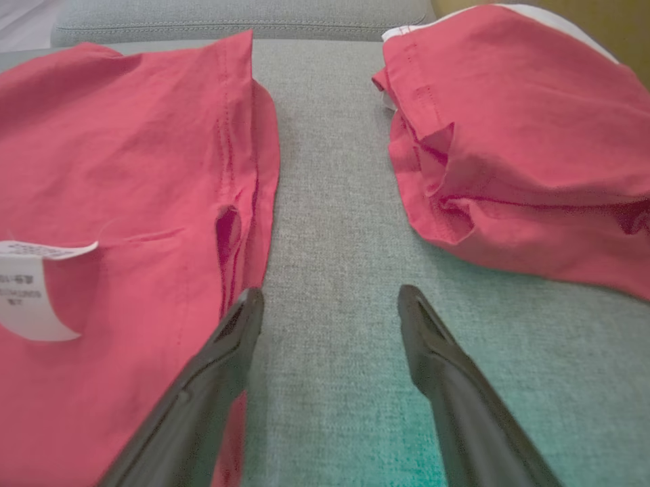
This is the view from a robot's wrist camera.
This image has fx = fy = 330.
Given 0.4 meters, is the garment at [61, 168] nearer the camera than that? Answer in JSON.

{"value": true}

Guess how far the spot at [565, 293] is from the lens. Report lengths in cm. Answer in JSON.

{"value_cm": 13.1}

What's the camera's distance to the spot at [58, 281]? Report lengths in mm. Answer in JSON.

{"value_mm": 101}

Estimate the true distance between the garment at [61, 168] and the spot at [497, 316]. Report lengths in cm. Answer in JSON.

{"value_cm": 20.5}

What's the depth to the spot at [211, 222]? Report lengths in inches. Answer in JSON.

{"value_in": 5.3}

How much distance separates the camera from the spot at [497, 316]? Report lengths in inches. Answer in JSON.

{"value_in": 4.9}

